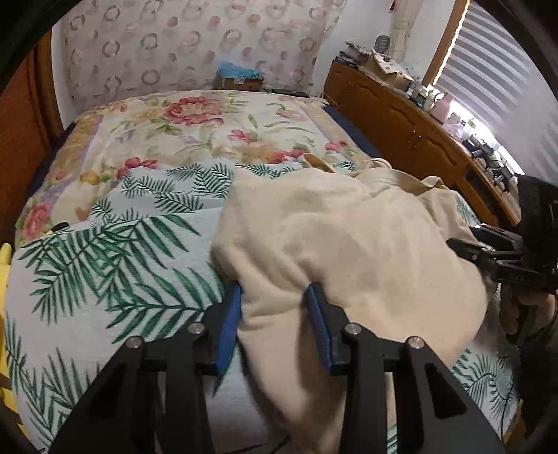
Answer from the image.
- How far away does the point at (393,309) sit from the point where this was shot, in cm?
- about 11.5 centimeters
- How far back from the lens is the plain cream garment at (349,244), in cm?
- about 12.6 centimeters
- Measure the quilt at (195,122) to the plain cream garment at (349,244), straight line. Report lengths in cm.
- about 81.1 centimeters
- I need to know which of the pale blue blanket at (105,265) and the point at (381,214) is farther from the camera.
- the point at (381,214)
